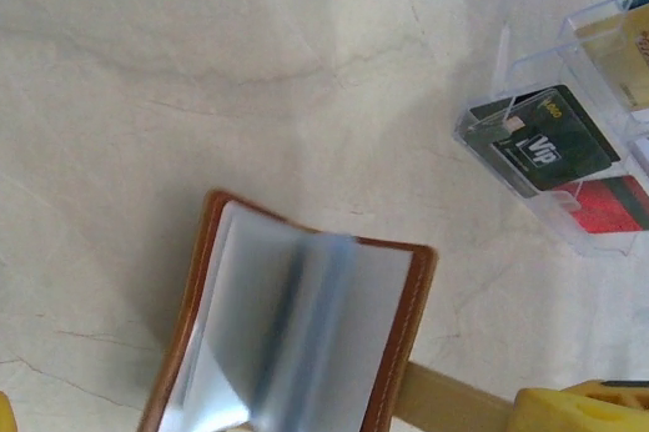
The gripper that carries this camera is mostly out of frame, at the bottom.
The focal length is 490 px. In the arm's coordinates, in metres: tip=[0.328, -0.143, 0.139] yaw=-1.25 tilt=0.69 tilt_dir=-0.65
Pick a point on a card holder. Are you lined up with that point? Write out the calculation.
Card holder: pixel (320, 352)
Going straight down, the gripper lands at: (87, 301)
Error right in the image ≈ 0.064 m
Error up in the image ≈ -0.016 m
Image right, in the arm's axes = (cos(yaw), sin(yaw)) = (cos(-1.25), sin(-1.25)) = (0.315, -0.949)
Image up, in the arm's axes = (-sin(yaw), cos(yaw)) = (0.949, 0.315)
Move = error right * image right + error up * image up = 0.064 * (0.315, -0.949) + (-0.016) * (0.949, 0.315) = (0.005, -0.066) m
Target = tip + move = (0.328, -0.143) + (0.005, -0.066) = (0.333, -0.209) m
Distance to move = sqrt(0.005^2 + (-0.066)^2) = 0.066 m
Lined up (within 0.02 m)? 0.066 >= 0.02, so no
